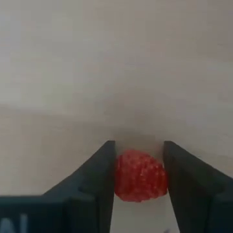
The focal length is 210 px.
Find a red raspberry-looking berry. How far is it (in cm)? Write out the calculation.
Location: (140, 176)
Opposite edges: (140, 151), (140, 201)
Size in pixels = 201 - 151 = 50 px
Actual size ~ 2.3 cm
Depth = focal length * actual size / size in pixels = 210 * 2.3 / 50 = 9.7 cm
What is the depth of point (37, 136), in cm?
11.7
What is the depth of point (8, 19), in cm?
11.8
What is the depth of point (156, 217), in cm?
11.6
